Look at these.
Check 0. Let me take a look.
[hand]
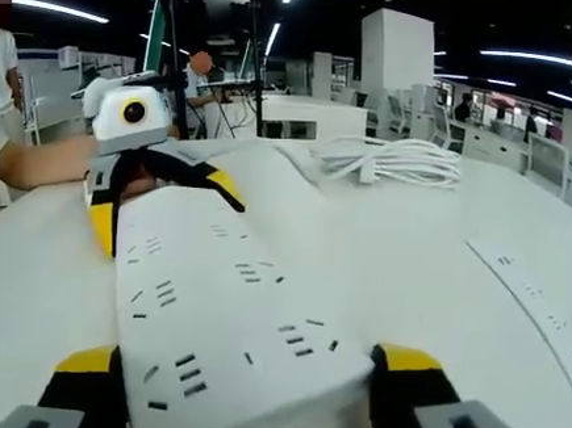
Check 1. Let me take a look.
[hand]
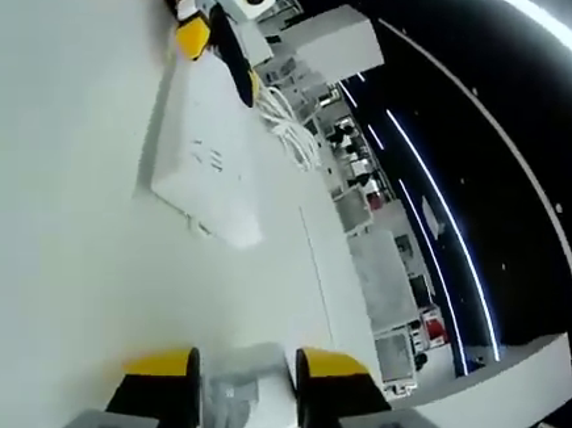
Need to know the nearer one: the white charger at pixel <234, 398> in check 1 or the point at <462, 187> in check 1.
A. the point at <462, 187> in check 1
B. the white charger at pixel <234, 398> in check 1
B. the white charger at pixel <234, 398> in check 1
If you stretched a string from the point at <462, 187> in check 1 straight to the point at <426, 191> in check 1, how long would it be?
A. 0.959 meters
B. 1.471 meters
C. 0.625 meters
A. 0.959 meters
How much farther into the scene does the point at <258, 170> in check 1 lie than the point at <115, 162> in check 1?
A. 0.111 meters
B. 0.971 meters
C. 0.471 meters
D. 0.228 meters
D. 0.228 meters
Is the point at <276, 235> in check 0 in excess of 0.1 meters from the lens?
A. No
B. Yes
B. Yes
